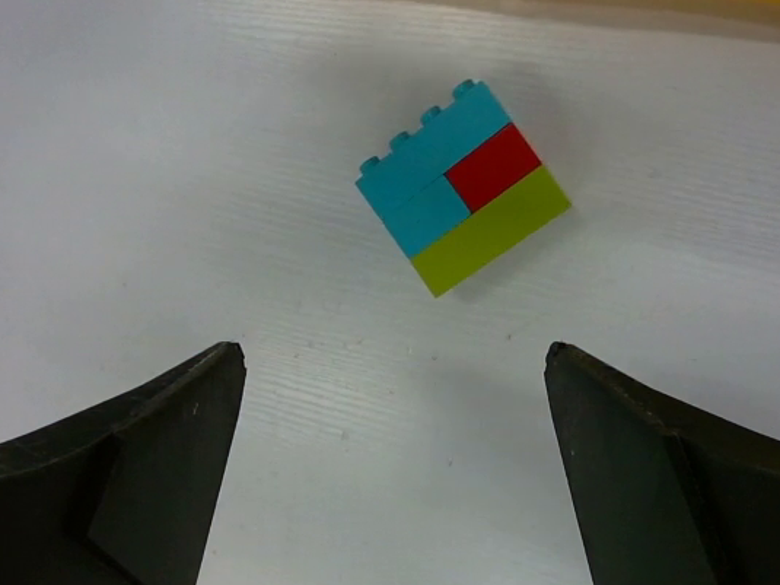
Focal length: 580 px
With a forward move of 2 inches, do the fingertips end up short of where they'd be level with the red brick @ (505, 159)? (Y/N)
Y
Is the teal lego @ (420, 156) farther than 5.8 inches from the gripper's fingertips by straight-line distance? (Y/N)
N
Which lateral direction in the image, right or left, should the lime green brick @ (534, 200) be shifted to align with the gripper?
left
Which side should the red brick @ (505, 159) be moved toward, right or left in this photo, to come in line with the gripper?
left
